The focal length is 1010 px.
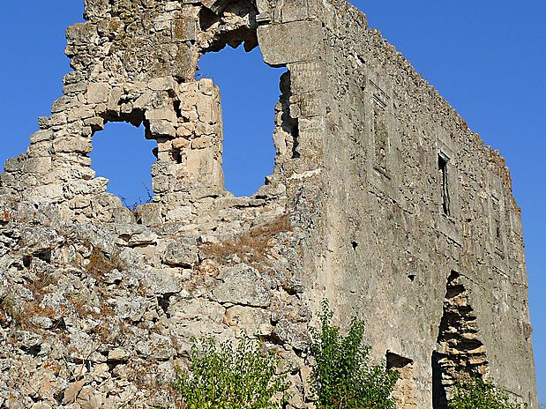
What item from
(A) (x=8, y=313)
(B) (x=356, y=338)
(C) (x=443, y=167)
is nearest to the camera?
(A) (x=8, y=313)

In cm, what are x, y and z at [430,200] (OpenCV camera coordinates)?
(232, -6, 1481)

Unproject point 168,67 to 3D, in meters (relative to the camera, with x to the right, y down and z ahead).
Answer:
(-1.33, -1.74, 12.75)

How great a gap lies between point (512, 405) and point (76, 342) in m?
8.50

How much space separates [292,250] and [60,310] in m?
3.41

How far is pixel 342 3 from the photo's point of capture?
40.9ft

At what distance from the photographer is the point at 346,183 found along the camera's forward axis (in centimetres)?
1185

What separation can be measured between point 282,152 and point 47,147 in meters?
3.31

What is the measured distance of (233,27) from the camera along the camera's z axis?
12655 millimetres

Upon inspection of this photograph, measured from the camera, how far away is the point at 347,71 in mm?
12319

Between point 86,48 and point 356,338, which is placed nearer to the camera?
point 356,338

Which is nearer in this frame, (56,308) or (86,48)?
(56,308)

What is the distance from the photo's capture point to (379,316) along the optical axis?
12.4m

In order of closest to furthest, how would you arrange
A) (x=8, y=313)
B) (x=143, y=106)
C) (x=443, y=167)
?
(x=8, y=313) < (x=143, y=106) < (x=443, y=167)

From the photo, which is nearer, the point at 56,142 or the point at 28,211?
the point at 28,211

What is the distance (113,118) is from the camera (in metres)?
13.0

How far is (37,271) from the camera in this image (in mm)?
7918

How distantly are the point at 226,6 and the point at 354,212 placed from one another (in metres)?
3.14

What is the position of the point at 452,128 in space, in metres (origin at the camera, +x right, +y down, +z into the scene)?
(2.95, -1.25, 16.49)

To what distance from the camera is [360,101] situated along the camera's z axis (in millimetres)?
12627

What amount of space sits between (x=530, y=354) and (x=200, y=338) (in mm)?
11272

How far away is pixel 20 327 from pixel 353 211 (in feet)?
17.9

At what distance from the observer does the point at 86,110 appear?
13.0 meters
